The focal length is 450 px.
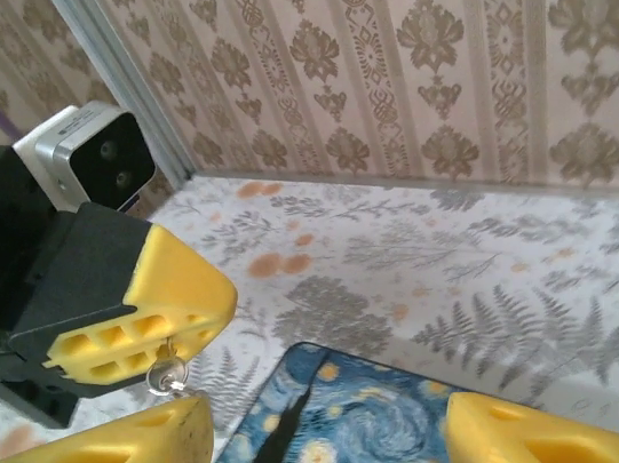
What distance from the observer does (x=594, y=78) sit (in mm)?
386

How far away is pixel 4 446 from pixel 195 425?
0.489m

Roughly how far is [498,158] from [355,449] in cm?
36.9

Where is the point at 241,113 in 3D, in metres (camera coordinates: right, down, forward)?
(-0.099, -0.174, 0.668)

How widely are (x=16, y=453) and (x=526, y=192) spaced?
1.875ft

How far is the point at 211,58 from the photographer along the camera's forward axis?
624 mm

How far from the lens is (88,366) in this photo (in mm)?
159

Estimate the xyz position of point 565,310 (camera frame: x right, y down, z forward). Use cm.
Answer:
(20.1, 6.2, 34.0)

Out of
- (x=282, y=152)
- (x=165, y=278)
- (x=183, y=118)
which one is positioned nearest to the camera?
(x=165, y=278)

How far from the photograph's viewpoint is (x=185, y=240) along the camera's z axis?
618 millimetres

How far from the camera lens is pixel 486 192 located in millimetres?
477

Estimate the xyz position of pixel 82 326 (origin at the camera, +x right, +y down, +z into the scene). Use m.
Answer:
(-0.072, 0.030, 0.143)

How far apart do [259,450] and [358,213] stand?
1.053 feet

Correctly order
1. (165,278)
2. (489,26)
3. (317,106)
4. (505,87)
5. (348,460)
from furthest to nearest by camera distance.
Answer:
(317,106), (505,87), (489,26), (348,460), (165,278)

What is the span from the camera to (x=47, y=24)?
64.5 cm

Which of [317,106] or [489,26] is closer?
[489,26]

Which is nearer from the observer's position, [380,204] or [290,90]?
[380,204]

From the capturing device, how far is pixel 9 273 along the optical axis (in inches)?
6.29

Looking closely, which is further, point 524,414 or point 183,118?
point 183,118

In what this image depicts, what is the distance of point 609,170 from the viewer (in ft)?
1.415

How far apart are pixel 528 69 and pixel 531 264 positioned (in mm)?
182

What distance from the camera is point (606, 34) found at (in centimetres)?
36.1

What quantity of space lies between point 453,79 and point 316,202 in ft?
0.717
